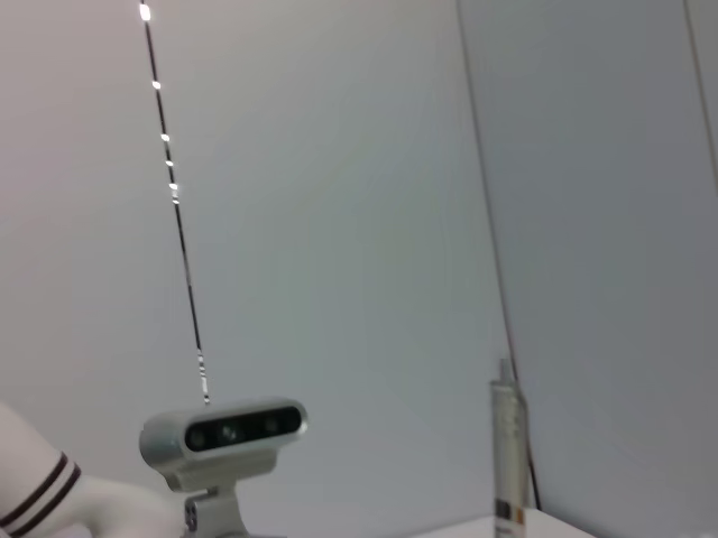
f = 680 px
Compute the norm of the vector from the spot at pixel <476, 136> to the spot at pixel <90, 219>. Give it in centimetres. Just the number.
49.9
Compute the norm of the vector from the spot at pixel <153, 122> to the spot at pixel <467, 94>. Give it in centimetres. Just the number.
41.0
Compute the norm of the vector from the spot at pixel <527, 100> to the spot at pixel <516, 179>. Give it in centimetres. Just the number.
9.8
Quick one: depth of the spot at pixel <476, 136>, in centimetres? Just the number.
92.2
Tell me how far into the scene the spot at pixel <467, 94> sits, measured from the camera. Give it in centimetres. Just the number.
92.2
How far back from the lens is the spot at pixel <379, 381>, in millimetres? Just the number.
865
